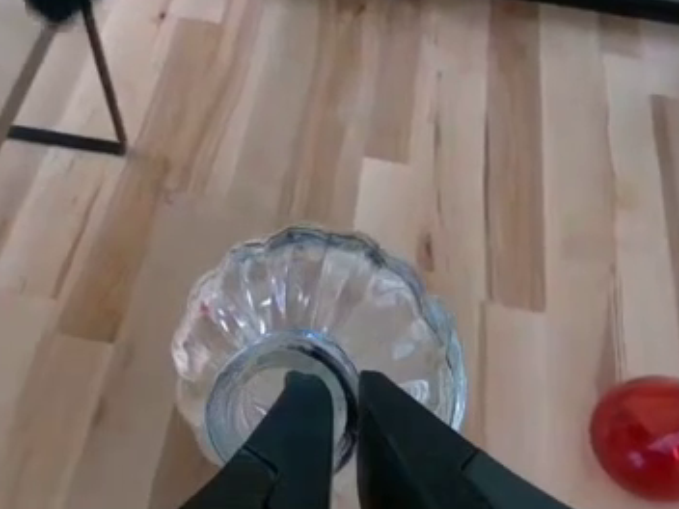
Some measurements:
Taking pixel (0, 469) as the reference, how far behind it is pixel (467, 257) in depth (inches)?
4.3 inches
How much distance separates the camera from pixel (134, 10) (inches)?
20.4 inches
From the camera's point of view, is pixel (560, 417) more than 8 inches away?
yes
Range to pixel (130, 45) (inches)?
19.6 inches
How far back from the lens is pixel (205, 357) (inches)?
5.6 inches
